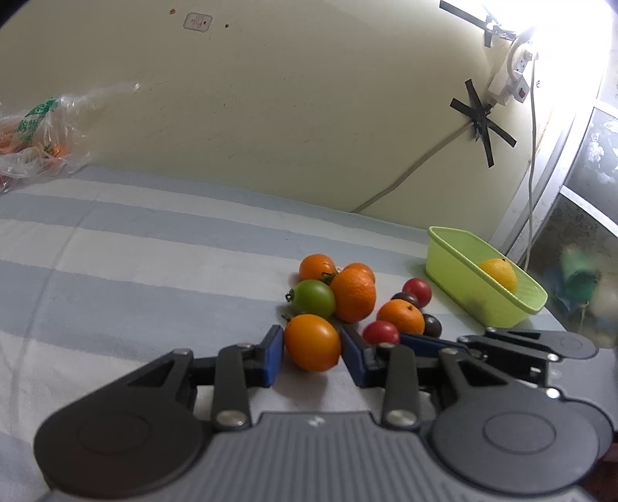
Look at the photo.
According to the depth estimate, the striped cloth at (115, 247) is 18.4 cm from the camera.
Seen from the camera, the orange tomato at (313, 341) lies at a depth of 13.9 cm.
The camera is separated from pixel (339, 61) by 31.9 cm.
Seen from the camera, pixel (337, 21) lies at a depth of 28.0 cm.
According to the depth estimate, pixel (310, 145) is 38.6 cm from the camera.
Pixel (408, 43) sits 31.9 cm from the camera.
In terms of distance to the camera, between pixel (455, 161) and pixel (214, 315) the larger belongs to pixel (455, 161).
